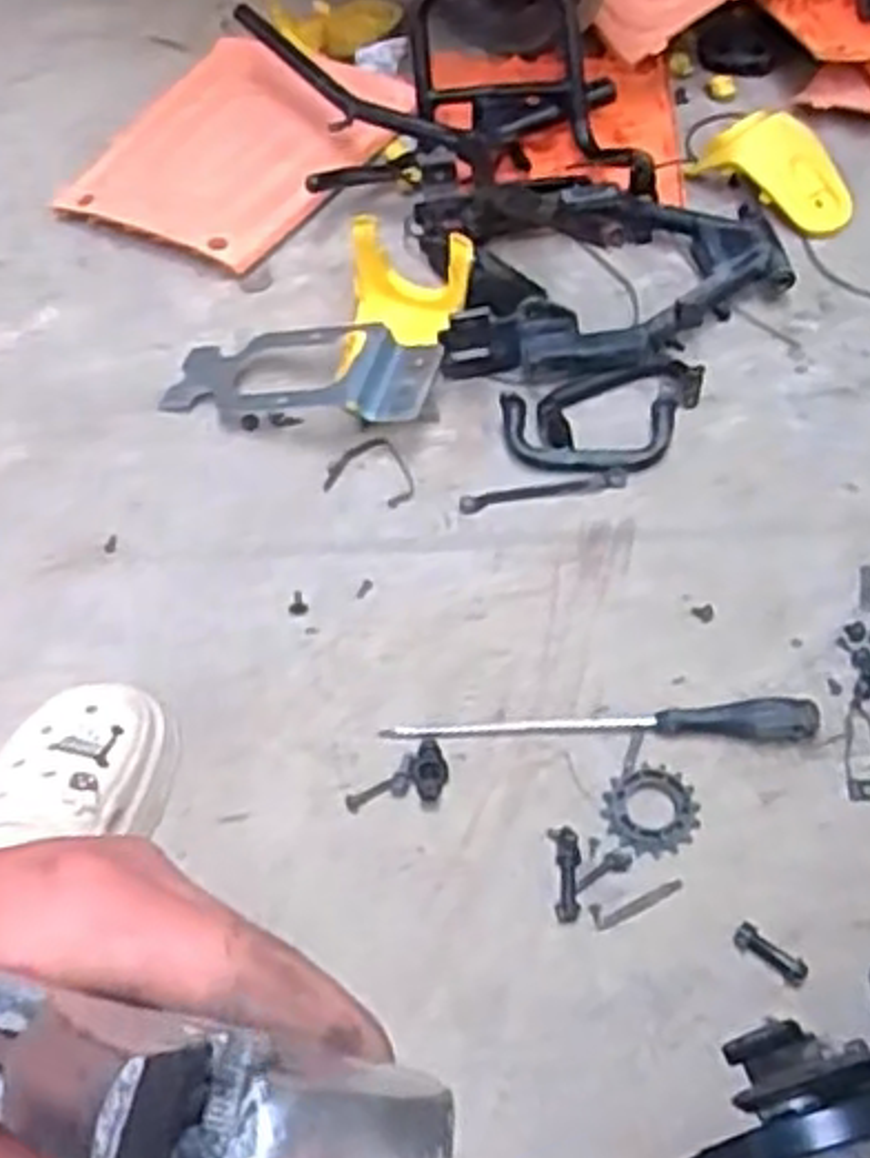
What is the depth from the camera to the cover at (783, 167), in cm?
126.8
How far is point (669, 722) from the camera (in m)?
0.884
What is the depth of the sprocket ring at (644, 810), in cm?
86.6
